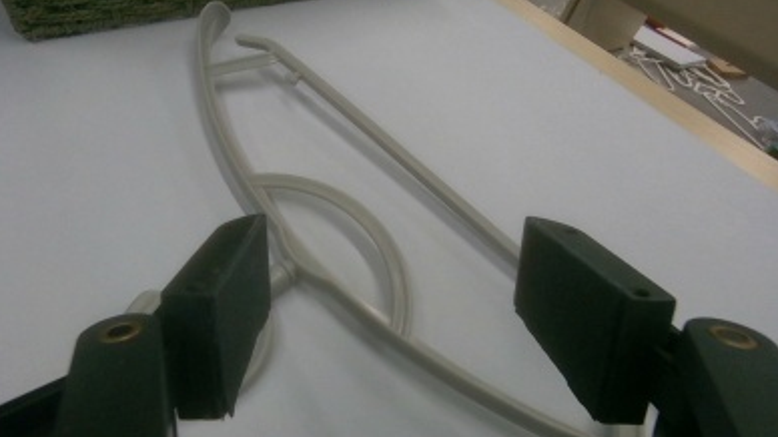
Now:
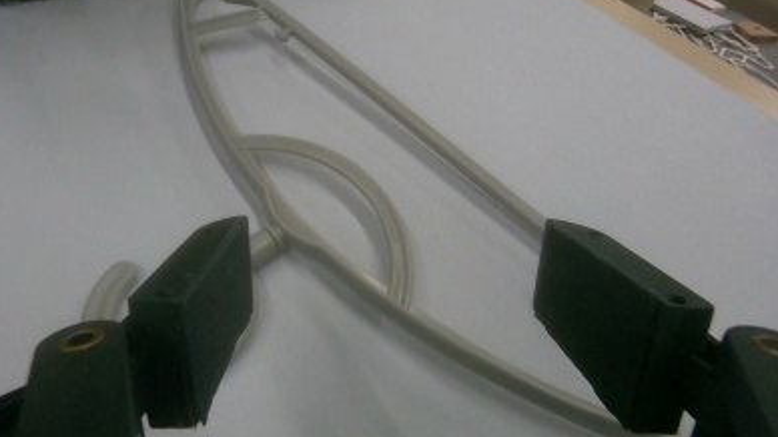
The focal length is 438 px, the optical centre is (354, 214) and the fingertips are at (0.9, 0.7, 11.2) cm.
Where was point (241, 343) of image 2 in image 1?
[258, 367]
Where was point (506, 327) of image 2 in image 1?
[494, 356]
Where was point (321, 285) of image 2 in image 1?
[330, 316]
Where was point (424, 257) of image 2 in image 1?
[421, 290]
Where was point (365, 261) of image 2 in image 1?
[369, 293]
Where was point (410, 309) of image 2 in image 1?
[409, 338]
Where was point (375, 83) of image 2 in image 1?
[376, 124]
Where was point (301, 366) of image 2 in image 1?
[313, 390]
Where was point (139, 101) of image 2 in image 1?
[159, 137]
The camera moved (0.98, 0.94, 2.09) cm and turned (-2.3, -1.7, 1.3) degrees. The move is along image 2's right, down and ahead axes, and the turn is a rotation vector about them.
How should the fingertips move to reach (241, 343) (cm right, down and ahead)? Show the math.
Same point in image 1: (258, 367)
Lens distortion: small
With the camera's turn undone = (258, 367) rotated by (2.3, 1.7, -1.3) degrees = (276, 349)
Disparity in x = 276 − 241 = 35 px
Pixels from centre = 276 − 354 = -78 px
Depth = (focal length × move right − pixels from centre × move ahead) ÷ disparity = (438 × 0.98 − (-78) × 2.09) ÷ 35 = (429.24 − (-163.02)) ÷ 35 = 592.26 ÷ 35 = 16.9 cm
Right of the camera = (x − centre x) × depth ÷ focal length = (241 − 354) × 16.9 ÷ 438 = -4.4 cm
Down from the camera = (y − centre y) × depth ÷ focal length = (343 − 214) × 16.9 ÷ 438 = 5.0 cm
From the fingertips = (right, down, depth) − fingertips = (-4.4, 5.0, 16.9) − (0.9, 0.7, 11.2) = (-5.3, 4.3, 5.7) cm
Between the fingers? no
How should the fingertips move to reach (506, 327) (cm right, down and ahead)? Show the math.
Same point in image 1: (494, 356)
Lens distortion: small
With the camera's turn undone = (494, 356) rotated by (2.3, 1.7, -1.3) degrees = (510, 335)
Disparity in y = 335 − 327 = 8 px, too small to triangulate
Depth by eye ≈ 18.8 cm
Right of the camera = (x − centre x) × depth ÷ focal length = (506 − 354) × 18.8 ÷ 438 = 6.5 cm
Down from the camera = (y − centre y) × depth ÷ focal length = (327 − 214) × 18.8 ÷ 438 = 4.9 cm
From the fingertips = (right, down, depth) − fingertips = (6.5, 4.9, 18.8) − (0.9, 0.7, 11.2) = (5.6, 4.2, 7.6) cm
Between the fingers? no
